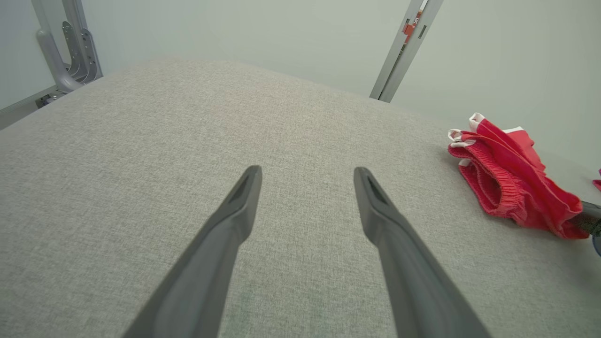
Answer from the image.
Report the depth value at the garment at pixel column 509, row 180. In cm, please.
23.7 centimeters
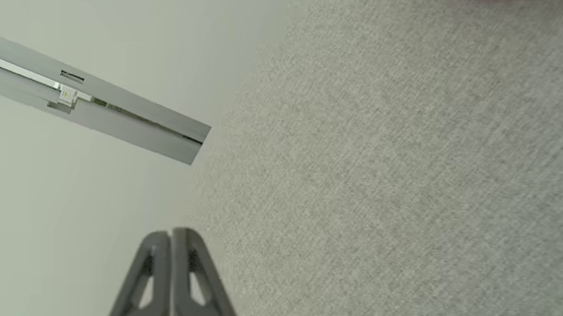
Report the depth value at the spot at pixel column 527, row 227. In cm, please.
17.9 centimeters
